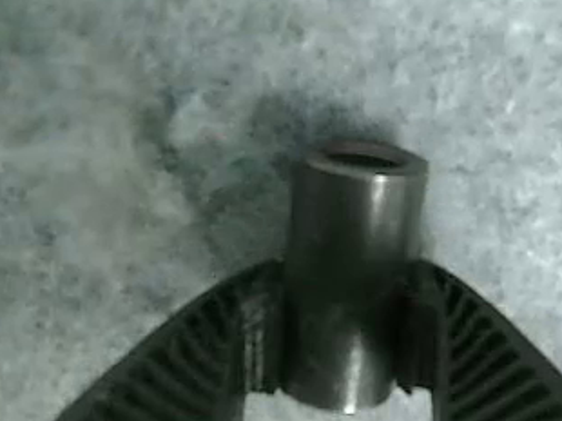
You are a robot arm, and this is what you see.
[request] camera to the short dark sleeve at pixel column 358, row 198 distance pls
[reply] about 10.3 cm
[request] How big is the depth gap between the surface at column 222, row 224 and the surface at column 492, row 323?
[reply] about 2.2 cm
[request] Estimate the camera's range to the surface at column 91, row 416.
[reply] about 9.2 cm
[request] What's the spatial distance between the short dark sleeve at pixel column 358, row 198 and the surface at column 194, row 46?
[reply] about 3.5 cm
